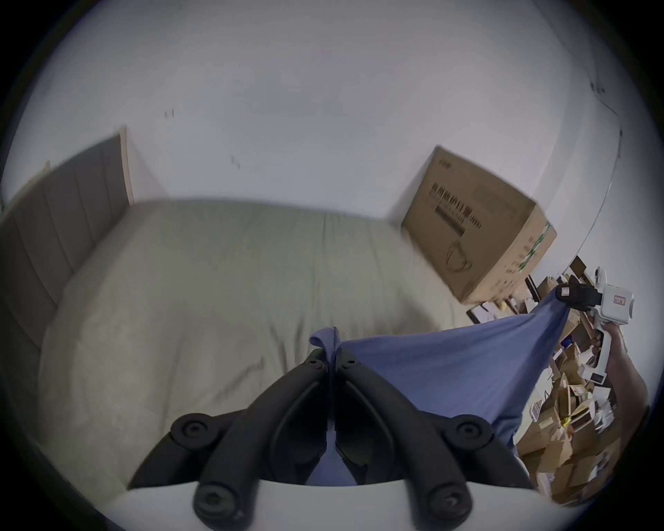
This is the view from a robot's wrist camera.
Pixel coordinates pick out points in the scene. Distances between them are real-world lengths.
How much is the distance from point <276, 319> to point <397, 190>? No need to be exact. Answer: In the real scene, point <276, 319> and point <397, 190> are separated by 0.89 m, point to point.
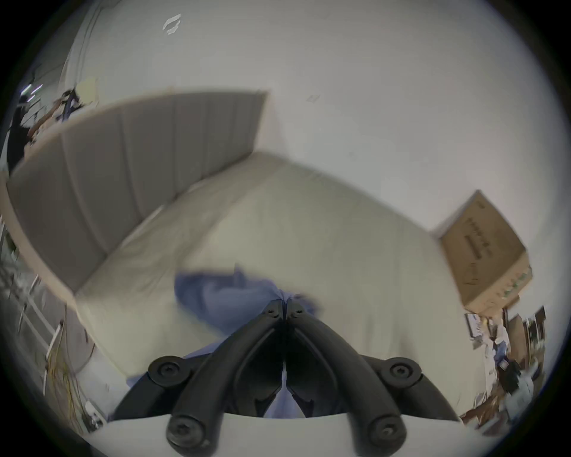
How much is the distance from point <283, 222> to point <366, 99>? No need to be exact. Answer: In the real scene, point <283, 222> and point <366, 99> are separated by 0.80 m, point to point.
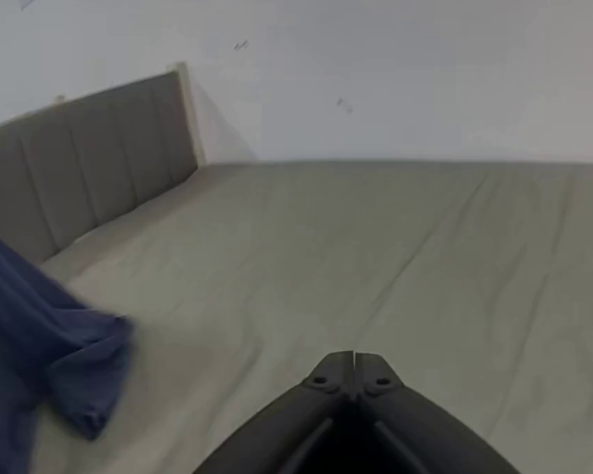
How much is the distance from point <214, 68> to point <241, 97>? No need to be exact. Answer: In the real scene, point <214, 68> and point <241, 97> are separated by 0.15 m, point to point.
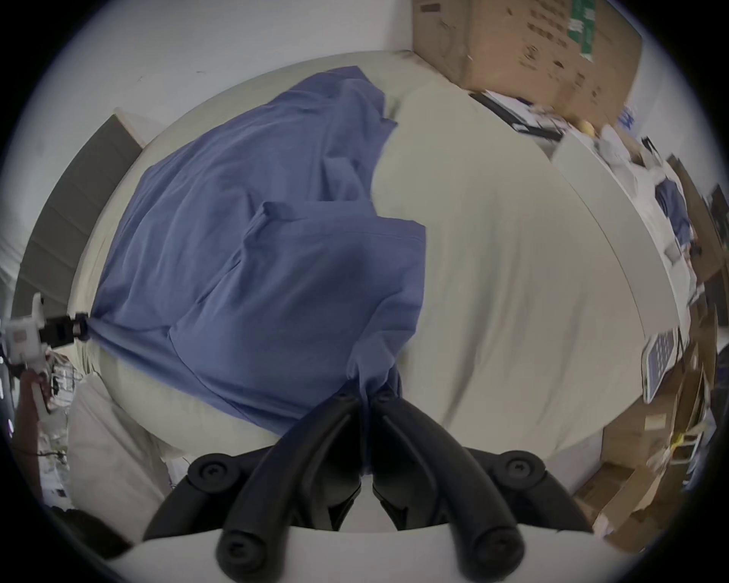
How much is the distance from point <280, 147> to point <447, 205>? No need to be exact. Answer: In the real scene, point <280, 147> and point <447, 205> are separated by 0.20 m, point to point.
